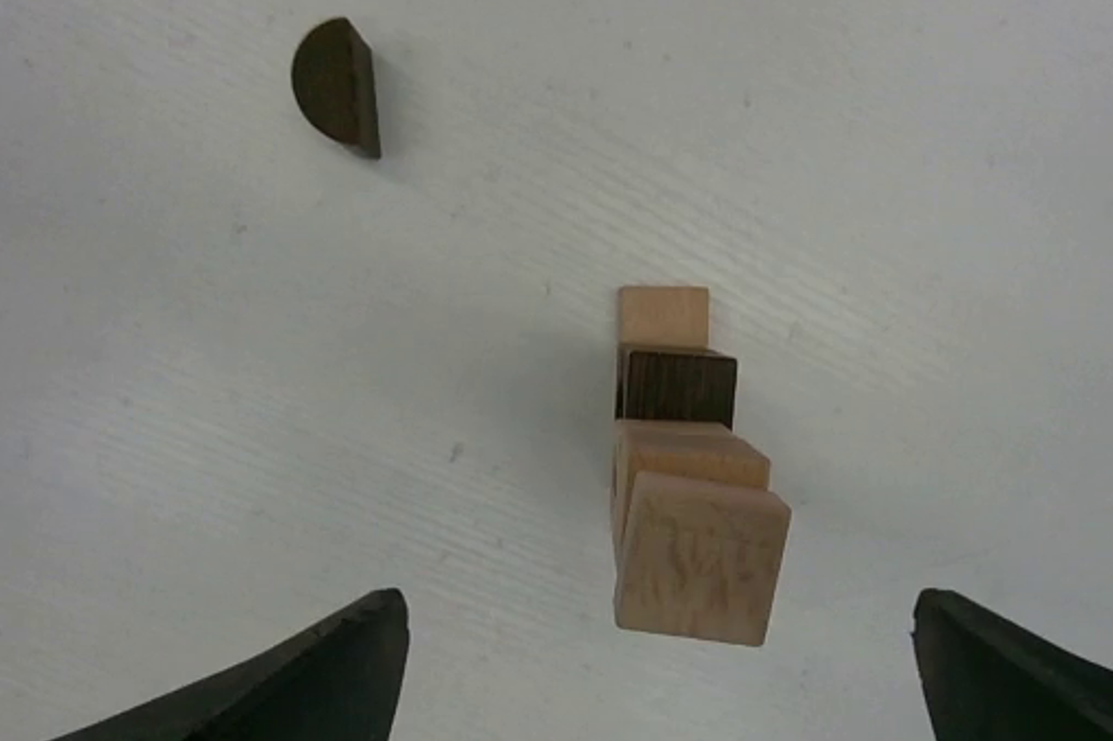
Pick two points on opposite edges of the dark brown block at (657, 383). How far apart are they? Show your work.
Real size ≈ 3.2 cm
Edges: (617, 380), (732, 390)
Size in the image = √((732 − 617)² + (390 − 380)²) = 115 px
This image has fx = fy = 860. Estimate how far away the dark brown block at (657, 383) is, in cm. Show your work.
Depth = focal length × real size ÷ size in the image = 860 × 3.2 ÷ 115 = 23.9 cm
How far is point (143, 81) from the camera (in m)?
0.27
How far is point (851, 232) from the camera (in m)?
0.30
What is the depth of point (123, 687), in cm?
30.5
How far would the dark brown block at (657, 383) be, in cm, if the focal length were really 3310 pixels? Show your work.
Depth = focal length × real size ÷ size in the image = 3310 × 3.2 ÷ 115 = 92.1 cm
